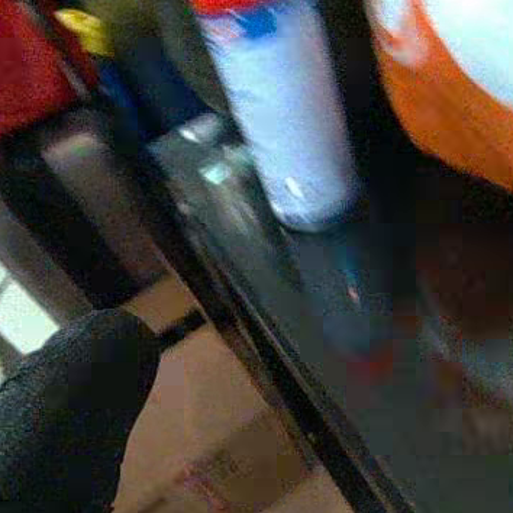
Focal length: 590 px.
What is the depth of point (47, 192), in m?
0.869
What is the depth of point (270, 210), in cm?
44.4
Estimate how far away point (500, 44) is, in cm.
25.4
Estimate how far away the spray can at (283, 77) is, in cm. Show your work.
Physical size ≈ 6.6 cm
Edges: (225, 92), (332, 66)
Size in pixels = √((332 - 225)² + (92 - 66)²) = 110 px
Depth = focal length × physical size / size in pixels = 590 × 6.6 / 110 = 35.4 cm
